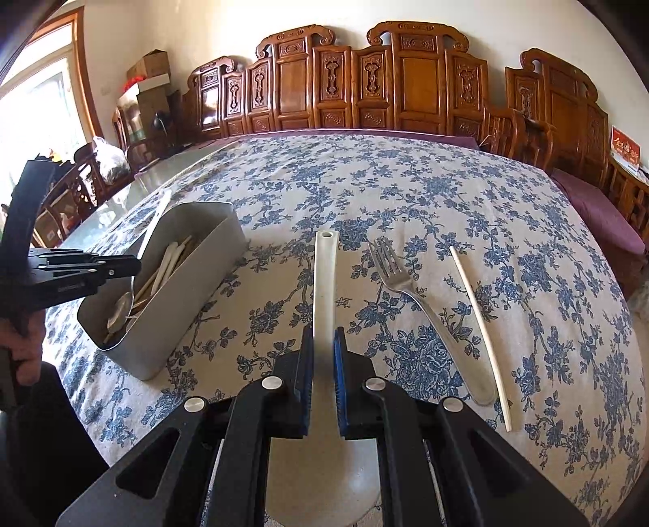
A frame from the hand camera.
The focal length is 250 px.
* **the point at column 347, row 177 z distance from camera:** 402 millimeters
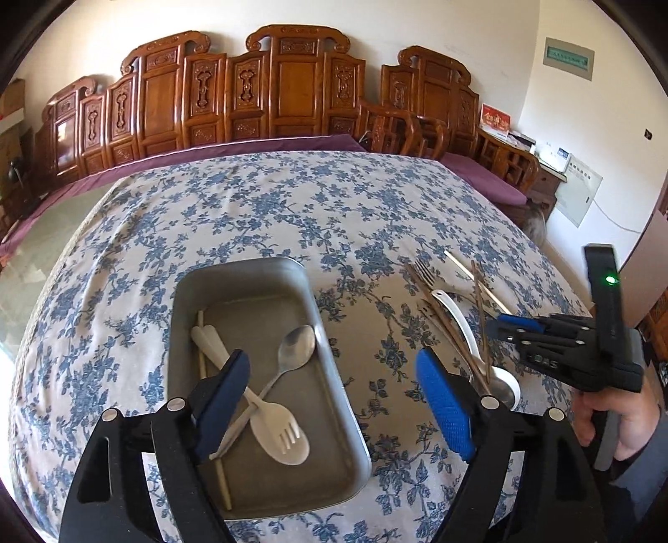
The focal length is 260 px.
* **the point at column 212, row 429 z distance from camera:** 70 millimeters
